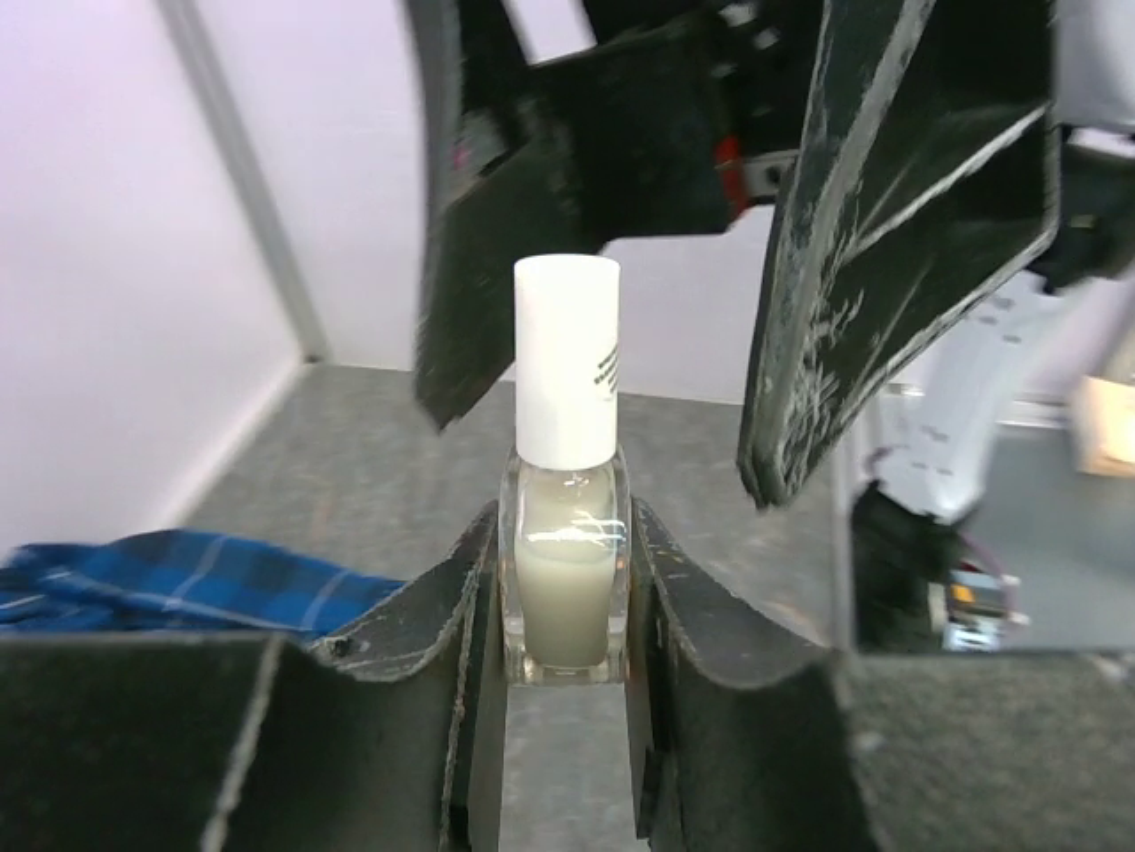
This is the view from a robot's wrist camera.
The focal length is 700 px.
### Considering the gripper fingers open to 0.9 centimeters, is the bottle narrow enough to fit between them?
no

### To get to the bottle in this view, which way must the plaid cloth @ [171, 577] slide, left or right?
right

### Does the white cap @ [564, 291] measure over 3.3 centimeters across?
no

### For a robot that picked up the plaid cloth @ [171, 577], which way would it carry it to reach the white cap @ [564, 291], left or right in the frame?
right

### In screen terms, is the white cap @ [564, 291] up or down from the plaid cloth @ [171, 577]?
up

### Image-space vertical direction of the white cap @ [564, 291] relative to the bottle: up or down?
up

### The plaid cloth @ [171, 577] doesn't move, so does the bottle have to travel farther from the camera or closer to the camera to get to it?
farther

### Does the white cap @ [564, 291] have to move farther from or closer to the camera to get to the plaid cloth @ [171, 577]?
farther

